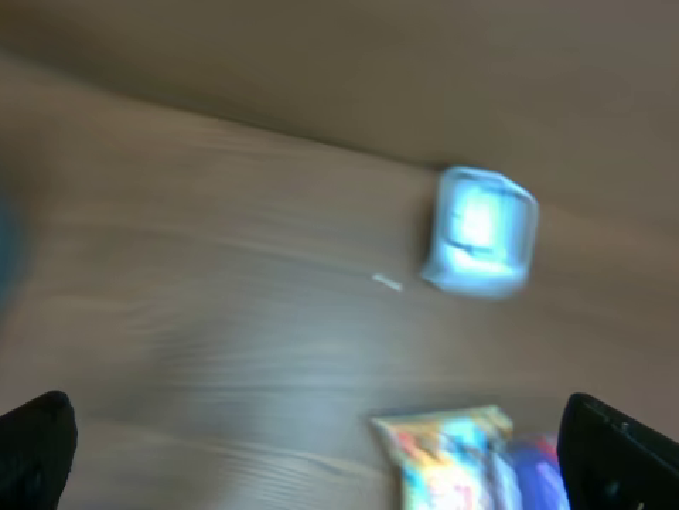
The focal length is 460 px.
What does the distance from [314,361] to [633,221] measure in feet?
1.681

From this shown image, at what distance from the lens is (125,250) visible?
0.499 meters

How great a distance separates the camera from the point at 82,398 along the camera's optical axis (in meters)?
0.442

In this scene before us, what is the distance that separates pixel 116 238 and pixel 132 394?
0.563 ft

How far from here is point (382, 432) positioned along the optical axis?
505 mm

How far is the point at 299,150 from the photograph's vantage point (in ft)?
1.947

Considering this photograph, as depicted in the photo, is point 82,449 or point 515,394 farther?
point 515,394

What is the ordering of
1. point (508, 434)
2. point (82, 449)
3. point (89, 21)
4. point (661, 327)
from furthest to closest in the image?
point (661, 327) > point (508, 434) > point (89, 21) > point (82, 449)

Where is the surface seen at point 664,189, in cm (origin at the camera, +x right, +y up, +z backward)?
(42.0, 8.5, -61.9)

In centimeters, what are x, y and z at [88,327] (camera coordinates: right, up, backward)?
(-26.4, -7.7, -46.4)

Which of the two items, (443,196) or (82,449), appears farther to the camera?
(443,196)

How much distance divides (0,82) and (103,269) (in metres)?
0.274

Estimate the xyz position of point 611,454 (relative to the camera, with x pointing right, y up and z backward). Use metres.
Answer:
(0.046, -0.034, -0.080)

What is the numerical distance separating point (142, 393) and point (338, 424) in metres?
0.209

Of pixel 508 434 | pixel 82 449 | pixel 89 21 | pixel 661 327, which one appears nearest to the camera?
pixel 82 449

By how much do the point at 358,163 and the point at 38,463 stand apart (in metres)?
0.558

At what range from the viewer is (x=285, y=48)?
1.559 feet

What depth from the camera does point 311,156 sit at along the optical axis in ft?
1.952

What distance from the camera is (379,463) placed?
0.494 m

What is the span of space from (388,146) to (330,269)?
185 mm

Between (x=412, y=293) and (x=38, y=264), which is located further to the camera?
(x=412, y=293)

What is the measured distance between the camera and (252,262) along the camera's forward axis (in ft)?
1.740

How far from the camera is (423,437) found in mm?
505
